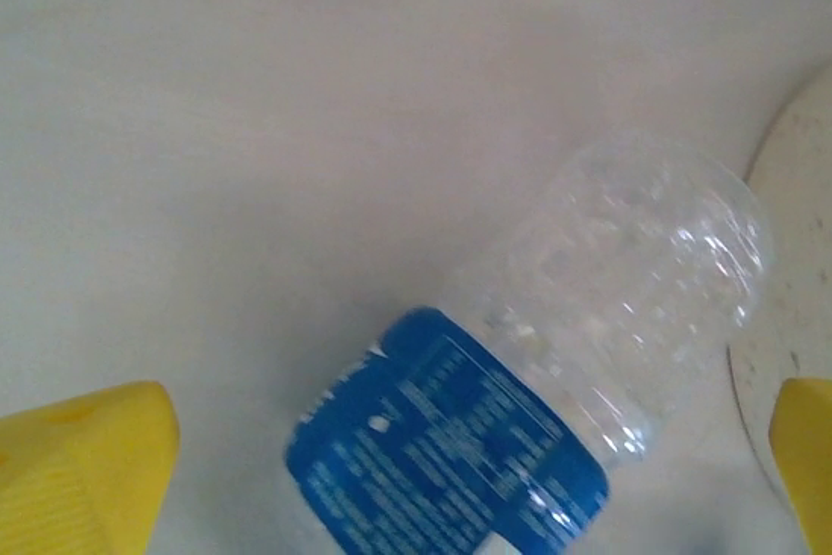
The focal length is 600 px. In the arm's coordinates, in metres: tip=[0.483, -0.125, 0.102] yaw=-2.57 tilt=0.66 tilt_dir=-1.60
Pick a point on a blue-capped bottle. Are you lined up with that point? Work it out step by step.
Blue-capped bottle: pixel (472, 437)
Where the gripper would land if lowered straight down: (409, 373)
Error right in the image ≈ 0.010 m
Error up in the image ≈ -0.011 m
Image right, in the arm's axes = (cos(yaw), sin(yaw)) = (cos(-2.57), sin(-2.57)) = (-0.841, -0.541)
Image up, in the arm's axes = (-sin(yaw), cos(yaw)) = (0.541, -0.841)
Move = error right × image right + error up × image up = 0.010 × (-0.841, -0.541) + (-0.011) × (0.541, -0.841) = (-0.014, 0.004) m
Target = tip + move = (0.483, -0.125) + (-0.014, 0.004) = (0.469, -0.121) m
Length of the move = √((-0.014)² + 0.004²) = 0.015 m
Lined up (within 0.02 m)? 0.015 < 0.02, so yes
